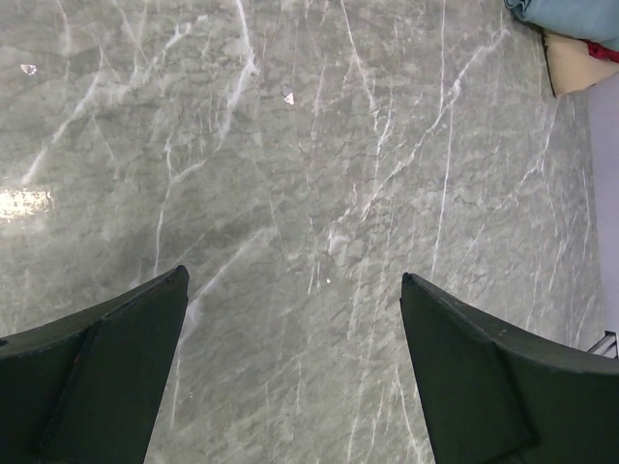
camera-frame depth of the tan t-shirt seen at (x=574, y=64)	0.540 meters
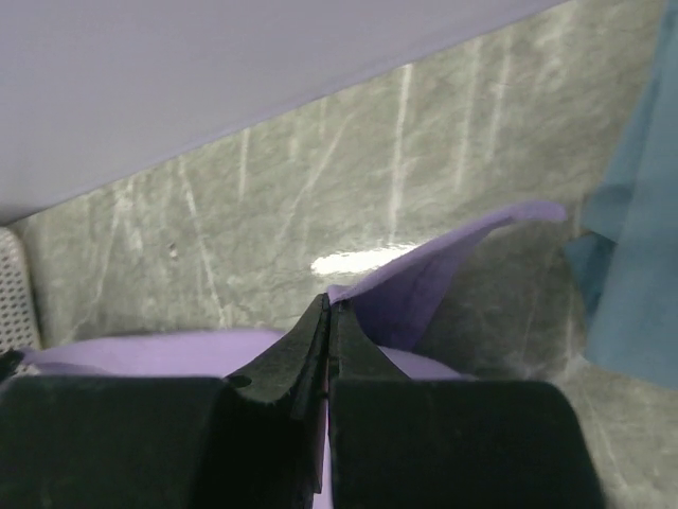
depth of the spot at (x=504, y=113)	0.242 meters
